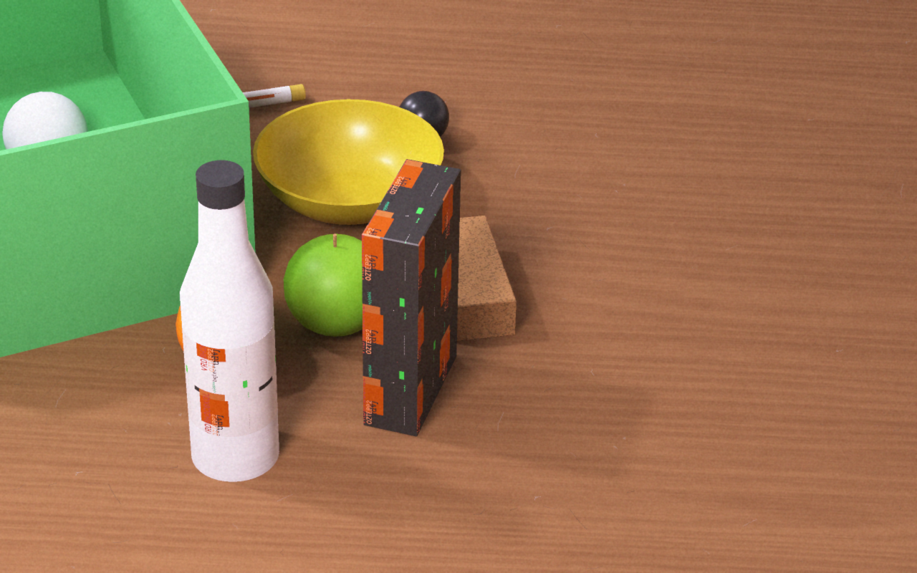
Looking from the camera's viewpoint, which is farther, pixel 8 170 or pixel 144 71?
pixel 144 71

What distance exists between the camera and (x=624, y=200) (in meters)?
1.778

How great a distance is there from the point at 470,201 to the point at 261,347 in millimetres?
368

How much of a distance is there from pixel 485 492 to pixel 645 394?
0.155 m

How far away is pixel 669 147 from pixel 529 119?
121mm

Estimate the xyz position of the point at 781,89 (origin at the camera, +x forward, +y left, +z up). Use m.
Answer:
(1.914, -0.277, 0.169)

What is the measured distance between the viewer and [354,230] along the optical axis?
173.7cm

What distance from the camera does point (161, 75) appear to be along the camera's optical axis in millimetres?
1764

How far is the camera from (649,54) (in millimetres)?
1956

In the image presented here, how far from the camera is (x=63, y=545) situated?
57.23 inches

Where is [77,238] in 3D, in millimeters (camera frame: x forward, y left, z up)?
(1575, 269, 34)

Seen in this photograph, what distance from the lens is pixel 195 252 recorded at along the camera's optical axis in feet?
4.669

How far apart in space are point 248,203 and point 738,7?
604 millimetres

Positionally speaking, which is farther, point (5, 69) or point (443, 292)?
point (5, 69)

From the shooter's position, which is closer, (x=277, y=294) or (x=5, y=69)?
(x=277, y=294)

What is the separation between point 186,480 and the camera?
1.505m

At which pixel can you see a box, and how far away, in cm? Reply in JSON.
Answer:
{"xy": [410, 296], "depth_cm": 147.2}

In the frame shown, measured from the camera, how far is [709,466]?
5.008 ft
